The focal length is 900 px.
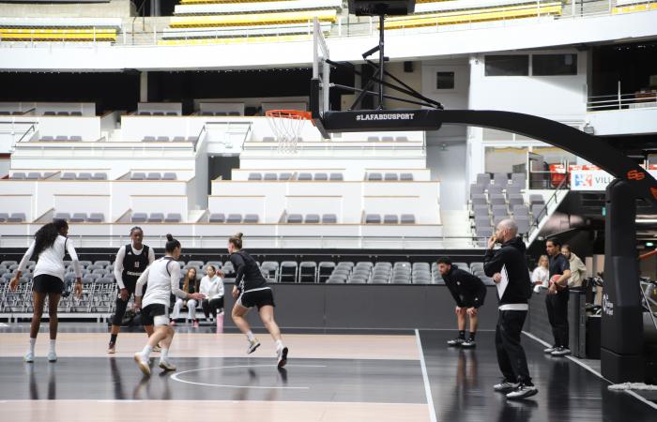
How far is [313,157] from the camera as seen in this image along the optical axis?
34062 millimetres

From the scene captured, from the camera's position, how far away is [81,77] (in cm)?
4397

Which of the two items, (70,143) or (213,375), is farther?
(70,143)

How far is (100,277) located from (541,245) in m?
12.9

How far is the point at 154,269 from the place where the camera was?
1194 cm

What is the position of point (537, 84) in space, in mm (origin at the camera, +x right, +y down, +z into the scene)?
(8111, -4903, 34938)

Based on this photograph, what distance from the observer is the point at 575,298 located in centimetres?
1423

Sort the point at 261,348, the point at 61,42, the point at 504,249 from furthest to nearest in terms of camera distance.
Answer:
the point at 61,42
the point at 261,348
the point at 504,249

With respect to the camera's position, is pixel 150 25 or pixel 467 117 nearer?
pixel 467 117

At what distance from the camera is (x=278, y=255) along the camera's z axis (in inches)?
1051

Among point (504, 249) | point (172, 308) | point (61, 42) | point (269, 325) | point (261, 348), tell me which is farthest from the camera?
point (61, 42)

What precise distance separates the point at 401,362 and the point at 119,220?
18206 mm

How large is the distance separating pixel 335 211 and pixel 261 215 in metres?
2.53

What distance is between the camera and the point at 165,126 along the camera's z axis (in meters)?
37.9

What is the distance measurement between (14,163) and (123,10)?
11.5 m

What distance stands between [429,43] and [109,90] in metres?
17.1

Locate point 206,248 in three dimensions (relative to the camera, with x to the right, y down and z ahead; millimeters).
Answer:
(-3712, 1152, 27266)

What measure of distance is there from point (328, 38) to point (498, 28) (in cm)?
735

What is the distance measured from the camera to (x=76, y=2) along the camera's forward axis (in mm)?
43750

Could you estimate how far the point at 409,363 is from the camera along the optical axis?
13.3 m

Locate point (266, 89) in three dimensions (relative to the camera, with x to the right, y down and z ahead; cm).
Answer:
(-300, -584, 4325)

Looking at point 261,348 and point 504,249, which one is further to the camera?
point 261,348

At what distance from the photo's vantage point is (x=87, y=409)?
8891 mm
